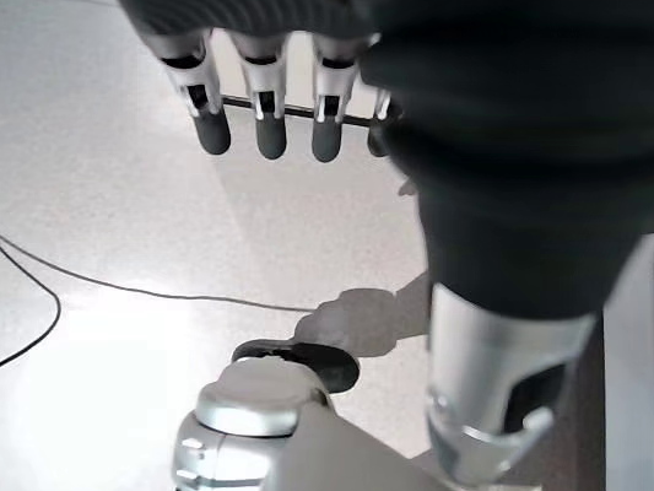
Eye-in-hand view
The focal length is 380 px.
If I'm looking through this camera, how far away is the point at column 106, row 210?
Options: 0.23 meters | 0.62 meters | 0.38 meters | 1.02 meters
0.62 meters
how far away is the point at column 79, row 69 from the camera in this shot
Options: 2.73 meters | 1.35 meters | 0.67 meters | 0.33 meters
0.67 meters
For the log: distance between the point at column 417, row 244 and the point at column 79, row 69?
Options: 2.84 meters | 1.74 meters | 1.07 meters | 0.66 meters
0.66 meters
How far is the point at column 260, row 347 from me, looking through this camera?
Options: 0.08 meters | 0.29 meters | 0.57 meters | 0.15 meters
0.57 meters
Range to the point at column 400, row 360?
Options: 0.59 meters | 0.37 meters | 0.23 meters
0.59 meters
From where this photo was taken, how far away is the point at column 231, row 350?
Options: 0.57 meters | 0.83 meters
0.57 meters
